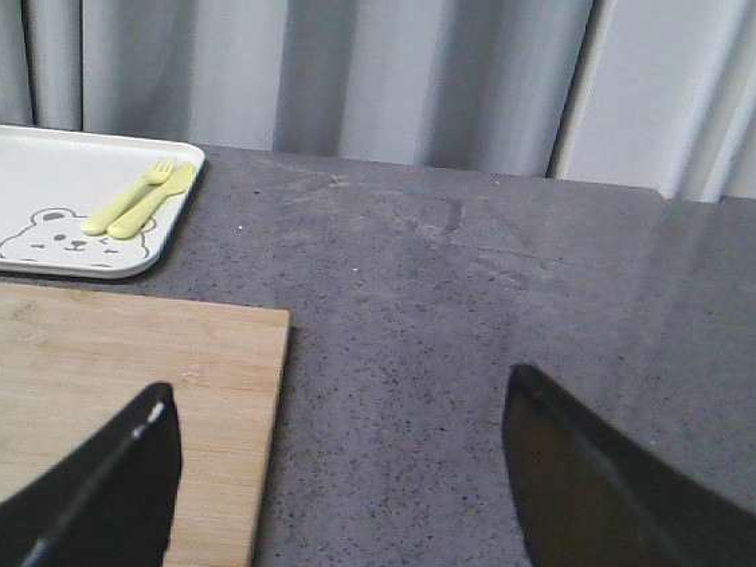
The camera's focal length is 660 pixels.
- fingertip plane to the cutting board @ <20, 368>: 238 millimetres.
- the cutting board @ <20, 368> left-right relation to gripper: Left.
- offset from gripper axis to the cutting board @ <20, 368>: 187 millimetres to the left, 134 millimetres down.
